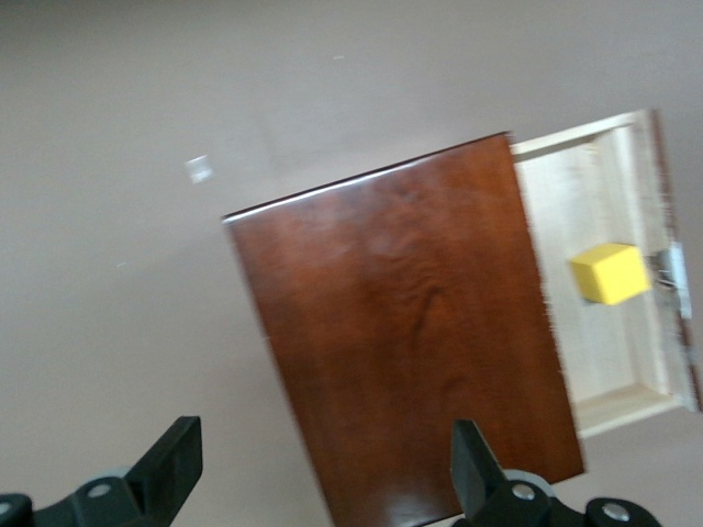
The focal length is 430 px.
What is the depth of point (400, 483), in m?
0.406
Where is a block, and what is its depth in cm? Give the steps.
Position in the image: (607, 273)
Opposite edges: (599, 245), (622, 301)
Span in the image = sqrt((622 - 599)^2 + (301 - 245)^2) = 61 px
True span ≈ 6.8 cm
Distance = focal length * true span / span in the image = 430 * 6.8 / 61 = 47.9 cm
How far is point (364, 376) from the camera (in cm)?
38.7
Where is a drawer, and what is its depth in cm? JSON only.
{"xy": [593, 209], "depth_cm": 47.3}
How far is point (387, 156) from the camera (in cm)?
56.2
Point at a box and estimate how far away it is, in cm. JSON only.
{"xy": [406, 329], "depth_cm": 38.3}
